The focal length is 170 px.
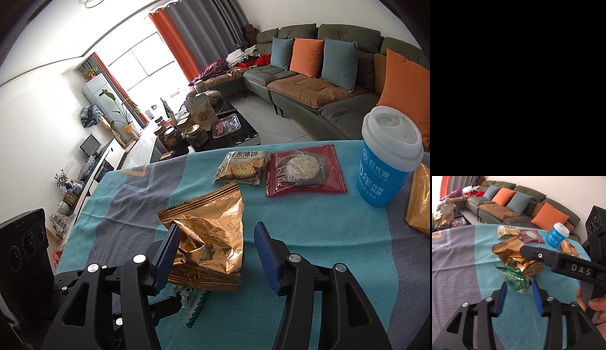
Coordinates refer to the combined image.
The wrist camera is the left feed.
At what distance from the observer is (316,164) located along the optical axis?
140mm

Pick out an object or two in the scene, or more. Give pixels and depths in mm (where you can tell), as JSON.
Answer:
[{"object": "crumpled gold wrapper", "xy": [212, 236], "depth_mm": 110}, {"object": "biscuit packet", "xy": [241, 167], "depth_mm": 171}, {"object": "red snack packet", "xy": [303, 172], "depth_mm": 141}, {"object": "low coffee table", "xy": [245, 134], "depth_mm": 719}, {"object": "blue paper cup", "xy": [384, 158]}]

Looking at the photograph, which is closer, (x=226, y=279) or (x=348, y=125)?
(x=226, y=279)

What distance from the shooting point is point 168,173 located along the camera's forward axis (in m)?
0.242

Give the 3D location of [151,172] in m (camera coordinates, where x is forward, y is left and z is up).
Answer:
(0.269, 0.115, 0.023)

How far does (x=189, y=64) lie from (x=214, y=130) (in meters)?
2.672

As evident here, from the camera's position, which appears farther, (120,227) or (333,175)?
(120,227)

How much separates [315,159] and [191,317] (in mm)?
182

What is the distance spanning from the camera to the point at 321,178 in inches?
5.05

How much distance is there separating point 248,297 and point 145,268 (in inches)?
3.04

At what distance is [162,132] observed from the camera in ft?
3.212

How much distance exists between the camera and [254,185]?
0.160m

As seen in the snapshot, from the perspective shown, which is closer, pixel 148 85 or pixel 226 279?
pixel 226 279

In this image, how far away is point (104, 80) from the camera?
2.115 meters

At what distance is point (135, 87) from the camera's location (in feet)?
10.206

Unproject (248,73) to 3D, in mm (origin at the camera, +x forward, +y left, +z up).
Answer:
(1504, -346, 1247)

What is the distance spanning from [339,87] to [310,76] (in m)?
0.330

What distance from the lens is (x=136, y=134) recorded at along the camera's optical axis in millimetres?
2879
